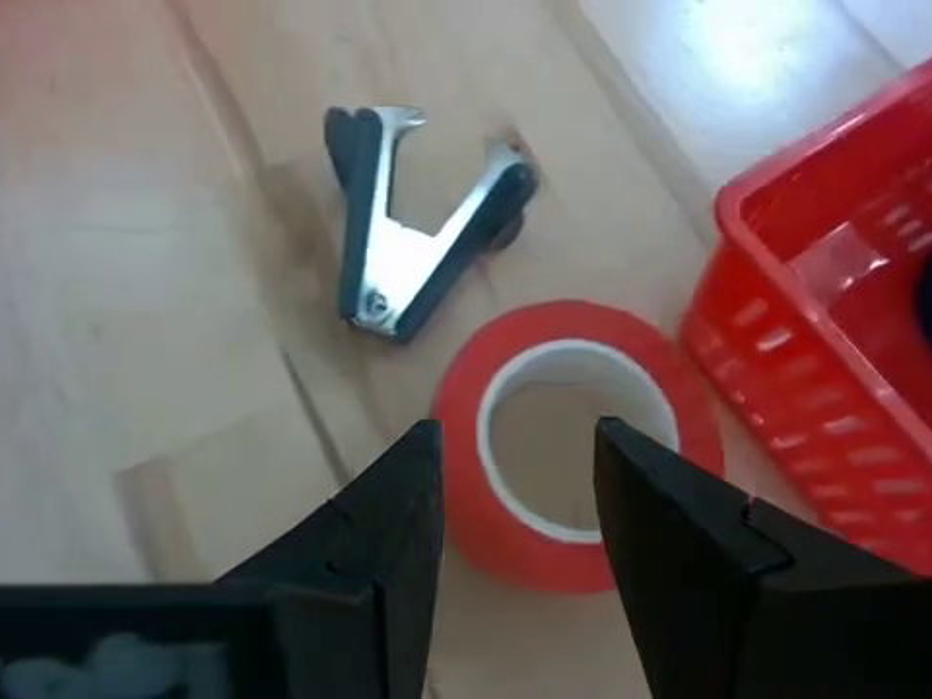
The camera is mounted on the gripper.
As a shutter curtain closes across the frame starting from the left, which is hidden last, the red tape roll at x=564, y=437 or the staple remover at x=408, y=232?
the red tape roll
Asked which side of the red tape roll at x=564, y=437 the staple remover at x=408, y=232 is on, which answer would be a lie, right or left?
right
